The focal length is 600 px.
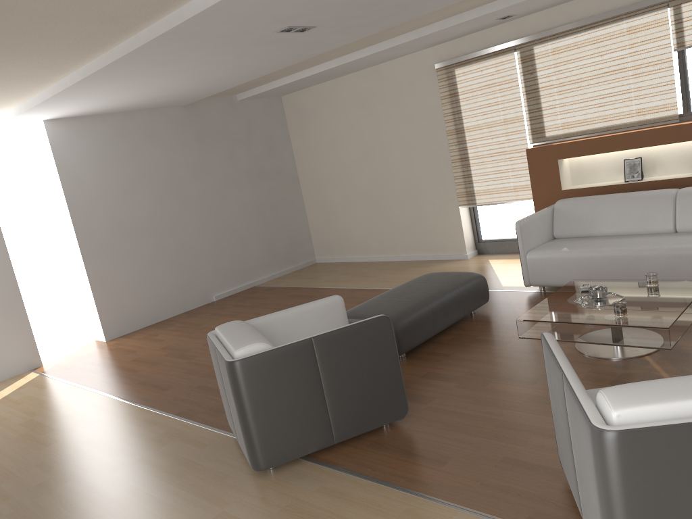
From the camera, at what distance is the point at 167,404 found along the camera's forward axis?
4459 millimetres

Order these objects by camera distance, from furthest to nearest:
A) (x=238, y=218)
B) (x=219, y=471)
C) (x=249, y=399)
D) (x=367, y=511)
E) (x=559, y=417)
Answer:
(x=238, y=218), (x=219, y=471), (x=249, y=399), (x=367, y=511), (x=559, y=417)

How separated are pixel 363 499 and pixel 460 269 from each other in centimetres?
434

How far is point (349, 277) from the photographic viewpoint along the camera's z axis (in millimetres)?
7618

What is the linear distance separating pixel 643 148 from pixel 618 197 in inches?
33.0

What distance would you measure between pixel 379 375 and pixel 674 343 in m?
1.63

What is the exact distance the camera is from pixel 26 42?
3689 mm

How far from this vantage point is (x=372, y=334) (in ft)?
10.6

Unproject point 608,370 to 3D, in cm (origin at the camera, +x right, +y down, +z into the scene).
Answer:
(155, 66, 354)

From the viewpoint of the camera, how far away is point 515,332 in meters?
4.48

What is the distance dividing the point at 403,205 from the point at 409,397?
430 cm

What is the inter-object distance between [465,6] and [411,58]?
1743mm

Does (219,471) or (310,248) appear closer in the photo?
(219,471)

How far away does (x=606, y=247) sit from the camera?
4.86 meters

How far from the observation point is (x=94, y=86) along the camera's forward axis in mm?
5097

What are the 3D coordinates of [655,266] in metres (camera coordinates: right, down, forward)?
(2.36, 0.05, 4.57)

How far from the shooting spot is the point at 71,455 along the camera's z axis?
389 centimetres

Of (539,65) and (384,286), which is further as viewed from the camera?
(384,286)

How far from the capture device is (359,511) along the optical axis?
2.66 metres

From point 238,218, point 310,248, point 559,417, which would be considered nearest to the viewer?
point 559,417

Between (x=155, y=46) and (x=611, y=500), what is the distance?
3.85 m

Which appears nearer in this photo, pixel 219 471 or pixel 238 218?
pixel 219 471

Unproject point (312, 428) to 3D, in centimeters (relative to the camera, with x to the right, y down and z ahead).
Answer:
(-18, 89, 315)
